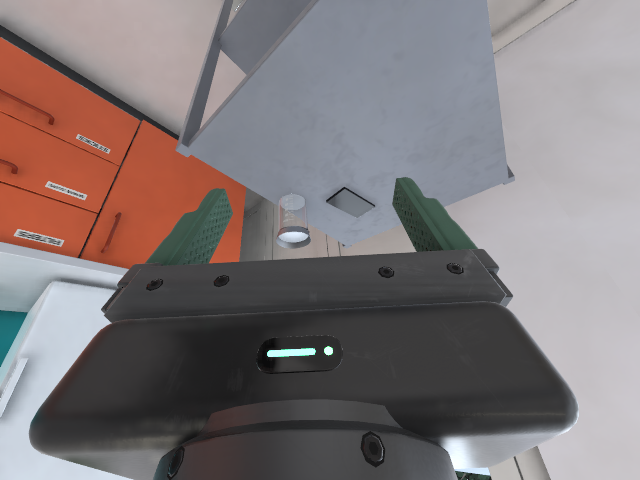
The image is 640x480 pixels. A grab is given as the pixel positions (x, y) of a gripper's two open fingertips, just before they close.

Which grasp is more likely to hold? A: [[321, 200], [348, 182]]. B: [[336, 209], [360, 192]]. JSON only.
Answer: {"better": "B", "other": "slips"}

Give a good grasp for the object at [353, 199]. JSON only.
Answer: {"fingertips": [[336, 210], [363, 193]]}

